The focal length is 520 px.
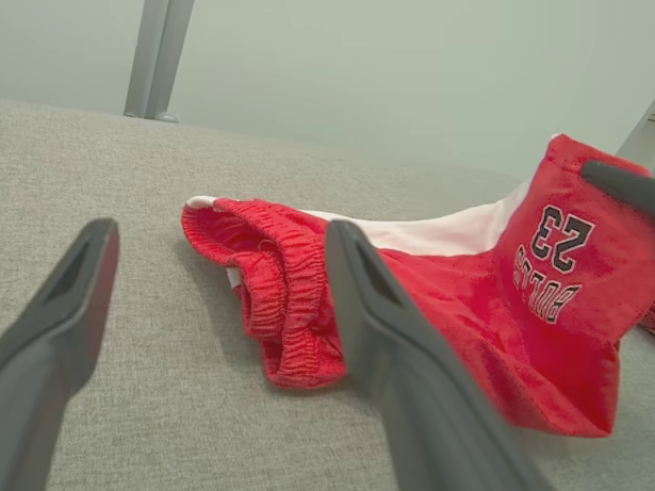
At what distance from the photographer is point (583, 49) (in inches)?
40.18

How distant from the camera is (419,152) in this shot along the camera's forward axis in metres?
1.024

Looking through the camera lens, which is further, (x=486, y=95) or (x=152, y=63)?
(x=486, y=95)

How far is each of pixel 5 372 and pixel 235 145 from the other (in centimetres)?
41.3

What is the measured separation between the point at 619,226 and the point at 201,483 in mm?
249

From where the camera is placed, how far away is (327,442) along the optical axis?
0.795ft

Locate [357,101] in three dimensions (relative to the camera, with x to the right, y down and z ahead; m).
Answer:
(0.050, -0.245, 0.900)

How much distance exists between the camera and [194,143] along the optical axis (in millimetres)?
433

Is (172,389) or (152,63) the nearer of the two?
(172,389)

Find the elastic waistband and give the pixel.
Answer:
(281, 288)

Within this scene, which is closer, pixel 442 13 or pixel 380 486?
pixel 380 486

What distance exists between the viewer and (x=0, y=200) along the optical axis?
26.5 centimetres

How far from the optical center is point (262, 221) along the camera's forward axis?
0.253 meters

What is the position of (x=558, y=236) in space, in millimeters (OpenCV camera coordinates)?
(127, -6, 328)

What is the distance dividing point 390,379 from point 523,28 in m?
0.991

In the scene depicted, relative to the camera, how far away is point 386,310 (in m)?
0.088

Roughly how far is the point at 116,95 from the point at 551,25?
2.436 feet

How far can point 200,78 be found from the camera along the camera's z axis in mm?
758
